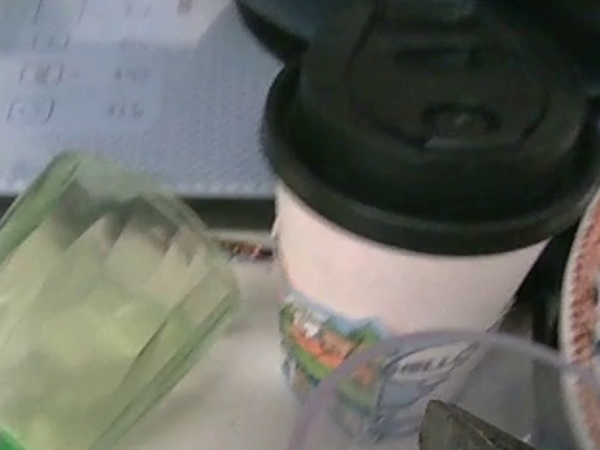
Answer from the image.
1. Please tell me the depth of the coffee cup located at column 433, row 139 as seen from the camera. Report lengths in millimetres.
Looks like 171 mm.
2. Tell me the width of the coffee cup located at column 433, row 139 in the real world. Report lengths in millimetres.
I'd estimate 83 mm.
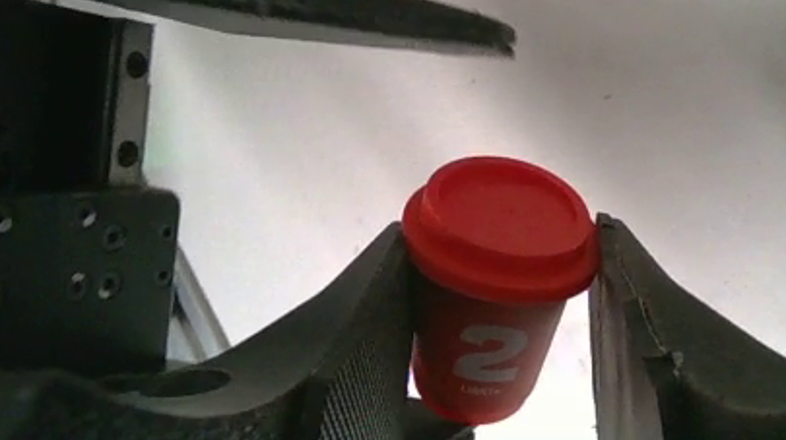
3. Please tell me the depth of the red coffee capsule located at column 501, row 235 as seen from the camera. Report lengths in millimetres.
Looks like 127 mm.
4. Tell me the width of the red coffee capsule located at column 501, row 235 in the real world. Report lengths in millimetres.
I'd estimate 29 mm.
